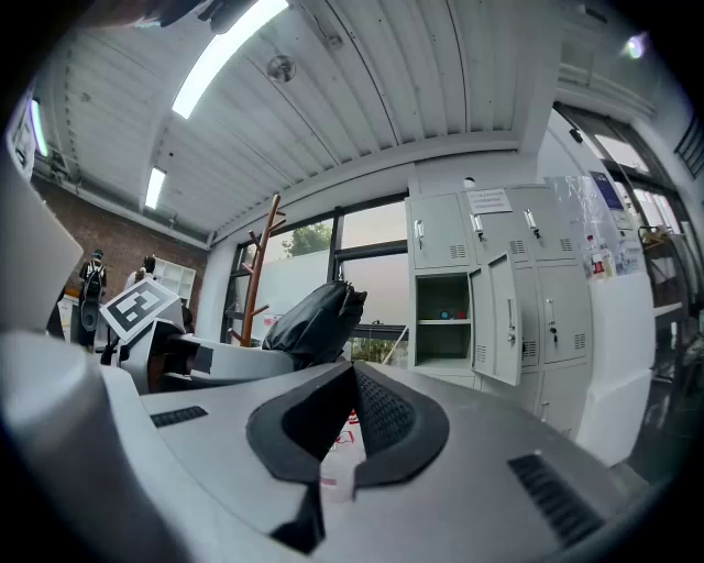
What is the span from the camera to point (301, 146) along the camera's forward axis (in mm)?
1518

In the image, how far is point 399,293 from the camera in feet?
5.120

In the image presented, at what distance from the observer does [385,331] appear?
1.482 meters

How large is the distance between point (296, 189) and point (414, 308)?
85.21 inches

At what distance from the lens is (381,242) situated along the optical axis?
1.776m

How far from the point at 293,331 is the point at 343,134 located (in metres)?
2.004

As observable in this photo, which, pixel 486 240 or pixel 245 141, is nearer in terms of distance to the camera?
pixel 486 240

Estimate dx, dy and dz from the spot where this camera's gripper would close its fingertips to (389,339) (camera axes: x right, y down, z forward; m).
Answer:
(0.334, 0.486, 1.339)

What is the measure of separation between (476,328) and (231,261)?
13.508 ft

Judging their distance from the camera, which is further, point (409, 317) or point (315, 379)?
point (409, 317)

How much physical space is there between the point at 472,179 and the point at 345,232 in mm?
1503

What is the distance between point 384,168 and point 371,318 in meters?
1.597

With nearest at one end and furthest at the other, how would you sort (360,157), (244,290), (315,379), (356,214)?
(315,379) < (360,157) < (356,214) < (244,290)

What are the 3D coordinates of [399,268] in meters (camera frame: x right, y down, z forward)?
(0.456, -0.112, 1.615)

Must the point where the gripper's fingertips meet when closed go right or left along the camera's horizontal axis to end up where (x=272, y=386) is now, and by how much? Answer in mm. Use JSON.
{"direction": "left", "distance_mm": 34}

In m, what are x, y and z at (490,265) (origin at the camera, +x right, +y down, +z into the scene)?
(0.507, -0.054, 0.518)

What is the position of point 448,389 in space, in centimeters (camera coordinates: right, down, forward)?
(4.7, 5.5, 6.8)

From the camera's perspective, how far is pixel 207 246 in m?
3.162

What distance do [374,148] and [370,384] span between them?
2.120m

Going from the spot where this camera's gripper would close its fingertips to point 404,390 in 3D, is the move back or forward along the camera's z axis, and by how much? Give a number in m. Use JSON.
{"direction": "back", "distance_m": 0.036}

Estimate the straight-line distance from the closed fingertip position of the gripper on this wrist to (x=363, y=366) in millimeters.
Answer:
15

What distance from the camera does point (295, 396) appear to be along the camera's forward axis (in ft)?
0.213

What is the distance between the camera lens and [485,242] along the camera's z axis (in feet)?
2.134

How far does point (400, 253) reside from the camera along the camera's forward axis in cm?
164.0

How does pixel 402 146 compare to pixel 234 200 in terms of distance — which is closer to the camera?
pixel 402 146

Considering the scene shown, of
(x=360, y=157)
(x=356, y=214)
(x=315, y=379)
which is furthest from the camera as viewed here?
(x=356, y=214)

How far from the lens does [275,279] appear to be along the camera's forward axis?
2.388 m
